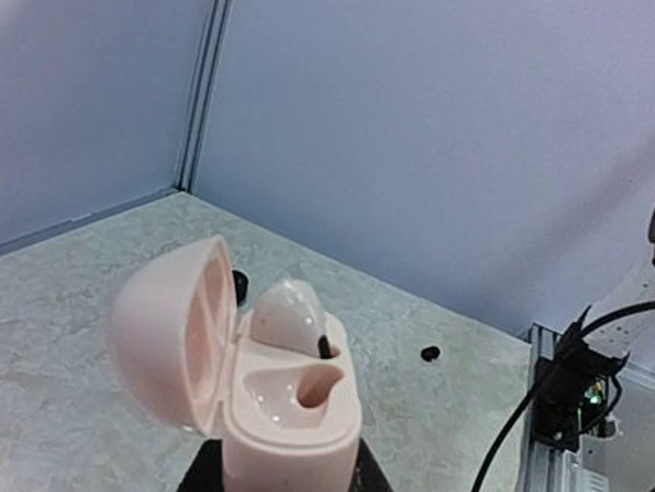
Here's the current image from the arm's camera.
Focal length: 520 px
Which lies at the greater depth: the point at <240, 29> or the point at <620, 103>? the point at <240, 29>
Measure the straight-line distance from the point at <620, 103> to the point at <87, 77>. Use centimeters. 81.9cm
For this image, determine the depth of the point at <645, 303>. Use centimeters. 44.9cm
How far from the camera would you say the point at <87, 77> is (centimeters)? 68.5cm
